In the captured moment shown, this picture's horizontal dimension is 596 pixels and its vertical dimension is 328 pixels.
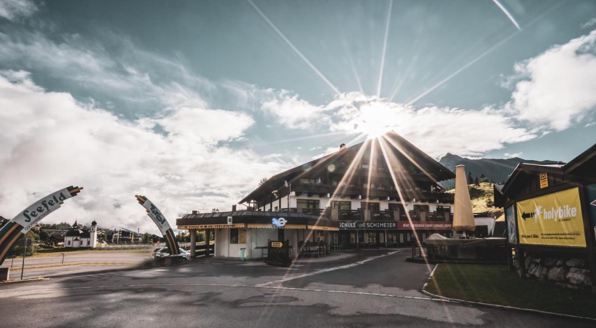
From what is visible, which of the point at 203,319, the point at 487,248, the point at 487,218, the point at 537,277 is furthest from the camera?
the point at 487,218

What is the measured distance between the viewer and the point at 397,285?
12.6 metres

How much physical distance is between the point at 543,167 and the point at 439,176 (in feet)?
145

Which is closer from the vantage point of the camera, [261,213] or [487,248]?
[487,248]

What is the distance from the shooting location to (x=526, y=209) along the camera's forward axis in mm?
12883

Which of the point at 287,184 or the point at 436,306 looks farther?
the point at 287,184

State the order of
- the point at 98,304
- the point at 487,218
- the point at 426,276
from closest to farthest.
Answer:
the point at 98,304 → the point at 426,276 → the point at 487,218

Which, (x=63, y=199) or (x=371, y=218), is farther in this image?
(x=371, y=218)

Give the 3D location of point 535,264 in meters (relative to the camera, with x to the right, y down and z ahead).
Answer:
(9.14, 3.89, 12.47)

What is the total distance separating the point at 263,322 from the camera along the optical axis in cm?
762

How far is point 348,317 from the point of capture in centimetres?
798

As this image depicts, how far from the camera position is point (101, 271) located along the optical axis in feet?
58.5

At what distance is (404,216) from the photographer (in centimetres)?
4412

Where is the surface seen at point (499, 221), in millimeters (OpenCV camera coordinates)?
(31885, 9068, 51344)

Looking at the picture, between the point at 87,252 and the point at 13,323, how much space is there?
52.3 m

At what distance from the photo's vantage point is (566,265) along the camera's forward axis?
10.6m

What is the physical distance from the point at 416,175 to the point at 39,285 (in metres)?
46.3

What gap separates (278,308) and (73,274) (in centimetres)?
1382

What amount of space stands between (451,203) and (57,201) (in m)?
51.1

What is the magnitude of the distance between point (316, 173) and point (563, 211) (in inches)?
1275

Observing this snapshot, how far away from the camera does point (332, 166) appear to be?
4347 cm

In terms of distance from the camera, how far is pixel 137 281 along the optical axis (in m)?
13.9

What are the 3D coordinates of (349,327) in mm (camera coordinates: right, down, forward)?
(1142, 3628, 7199)
